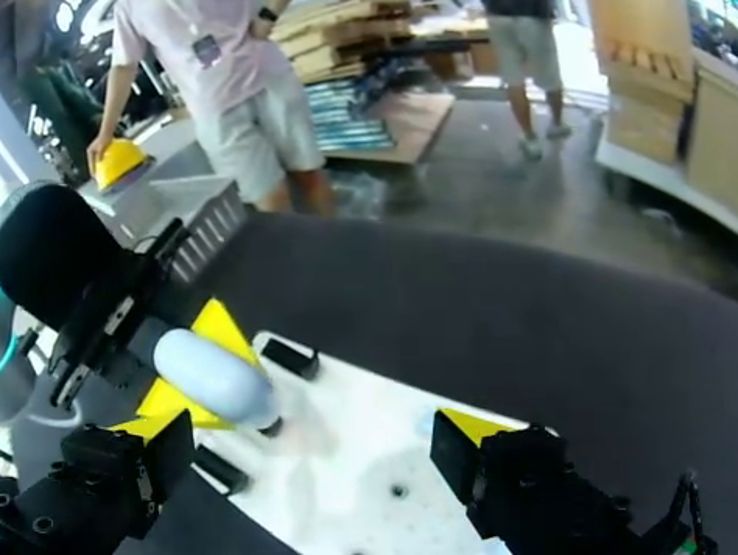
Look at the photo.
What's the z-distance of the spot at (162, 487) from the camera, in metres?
The spot at (162, 487) sits about 0.066 metres away.

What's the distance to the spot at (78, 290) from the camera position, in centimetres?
Close to 13.5 centimetres.

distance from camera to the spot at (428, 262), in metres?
0.343 metres or so.

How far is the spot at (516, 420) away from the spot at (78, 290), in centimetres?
I get 30.9 centimetres.

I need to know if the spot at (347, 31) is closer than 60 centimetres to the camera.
no

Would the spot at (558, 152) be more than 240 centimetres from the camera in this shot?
no

